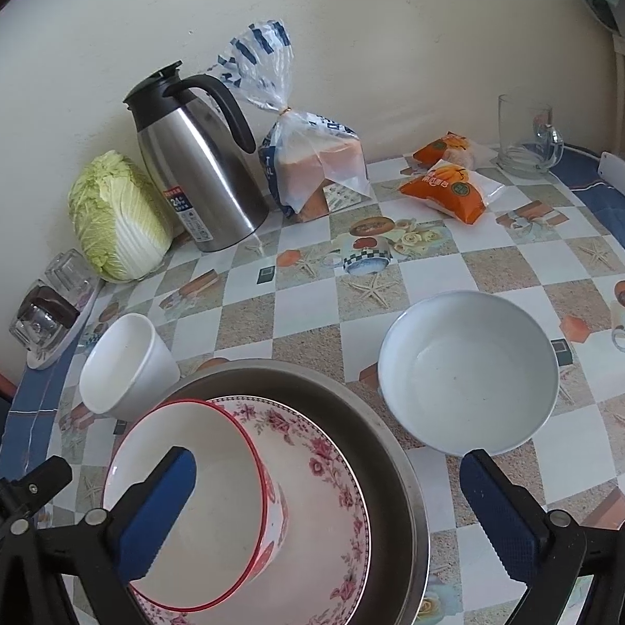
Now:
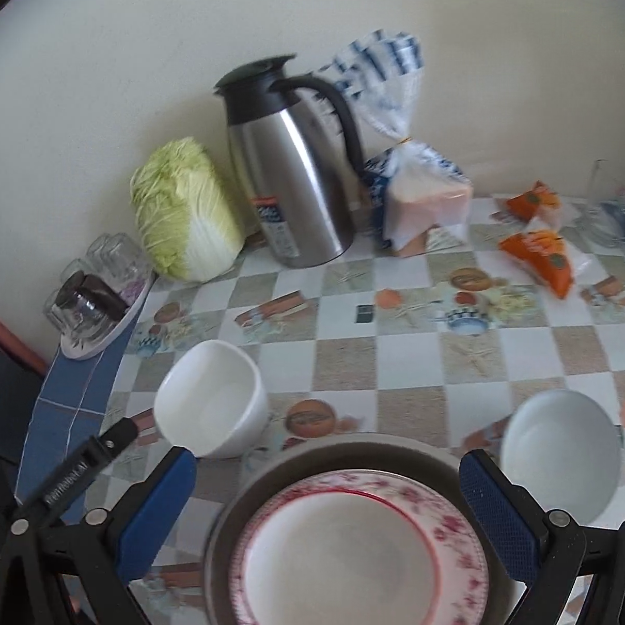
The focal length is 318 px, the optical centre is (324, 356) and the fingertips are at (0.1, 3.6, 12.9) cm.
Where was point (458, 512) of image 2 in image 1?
[321, 431]
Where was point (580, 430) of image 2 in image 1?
[498, 339]
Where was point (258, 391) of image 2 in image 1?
[156, 351]
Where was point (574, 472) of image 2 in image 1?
[496, 383]
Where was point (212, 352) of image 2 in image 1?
[123, 325]
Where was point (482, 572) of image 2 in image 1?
[360, 508]
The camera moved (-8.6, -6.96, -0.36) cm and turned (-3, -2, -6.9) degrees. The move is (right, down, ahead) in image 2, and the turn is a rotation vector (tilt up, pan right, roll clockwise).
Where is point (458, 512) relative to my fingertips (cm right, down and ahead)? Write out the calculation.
Same point in image 1: (321, 431)
Lens distortion: too large to triangulate
Depth ≈ 17.7 cm
Right of the camera ≈ 8.8 cm
Down from the camera ≈ 10.2 cm
From the fingertips = (right, down, depth) − fingertips = (8.8, 10.2, 17.7) − (0.1, 3.6, 12.9) = (8.7, 6.6, 4.8) cm
Is that point where the fingertips would close? no
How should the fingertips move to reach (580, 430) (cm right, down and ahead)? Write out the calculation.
Same point in image 1: (498, 339)
Lens distortion: too large to triangulate
Depth ≈ 19.6 cm
Right of the camera ≈ 21.4 cm
Down from the camera ≈ 6.2 cm
From the fingertips = (right, down, depth) − fingertips = (21.4, 6.2, 19.6) − (0.1, 3.6, 12.9) = (21.3, 2.6, 6.7) cm
Is that point where the fingertips would close? no
